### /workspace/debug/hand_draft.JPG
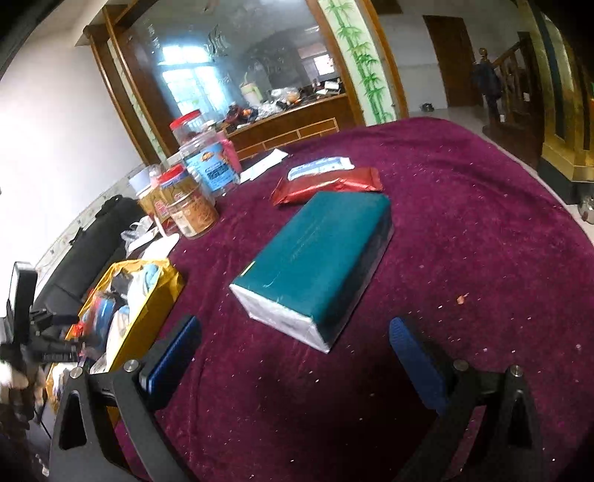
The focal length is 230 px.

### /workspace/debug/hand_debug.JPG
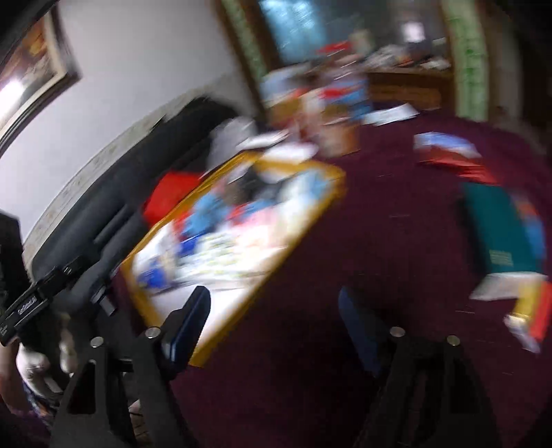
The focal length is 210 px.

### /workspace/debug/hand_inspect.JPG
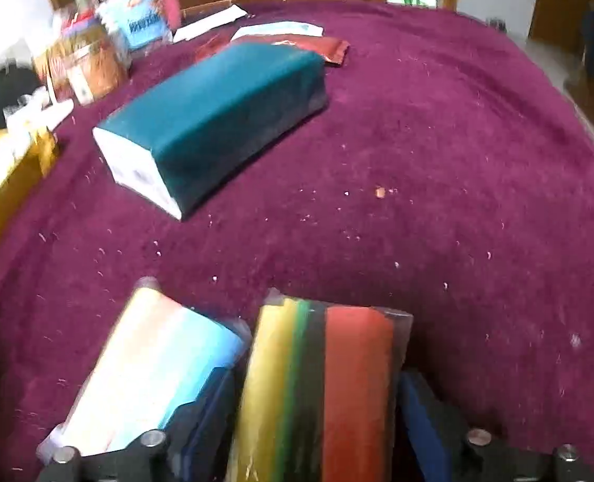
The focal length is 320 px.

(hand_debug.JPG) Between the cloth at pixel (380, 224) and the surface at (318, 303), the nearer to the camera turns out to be the surface at (318, 303).
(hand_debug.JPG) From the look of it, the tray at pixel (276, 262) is 22.4 cm from the camera.
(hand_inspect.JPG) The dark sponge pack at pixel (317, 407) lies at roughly 9.0 cm from the camera.
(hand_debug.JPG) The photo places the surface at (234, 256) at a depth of 25.8 cm.
